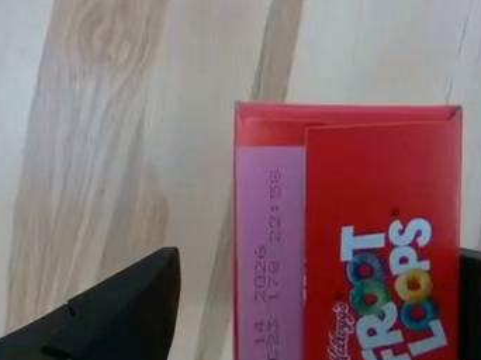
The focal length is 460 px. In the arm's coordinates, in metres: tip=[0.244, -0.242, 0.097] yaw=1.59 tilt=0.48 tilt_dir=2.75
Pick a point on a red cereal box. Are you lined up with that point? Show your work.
Red cereal box: pixel (348, 169)
Spot straight below the gripper: (299, 268)
Error right in the image ≈ -0.001 m
Error up in the image ≈ 0.020 m
Image right, in the arm's axes = (cos(yaw), sin(yaw)) = (cos(1.59), sin(1.59)) = (-0.019, 1.000)
Image up, in the arm's axes = (-sin(yaw), cos(yaw)) = (-1.000, -0.019)
Move = error right * image right + error up * image up = -0.001 * (-0.019, 1.000) + 0.020 * (-1.000, -0.019) = (-0.020, -0.001) m
Target = tip + move = (0.244, -0.242) + (-0.020, -0.001) = (0.224, -0.243) m
Distance to move = sqrt((-0.020)^2 + (-0.001)^2) = 0.02002 m
Lined up (within 0.02 m)? 0.02002 >= 0.02, so no
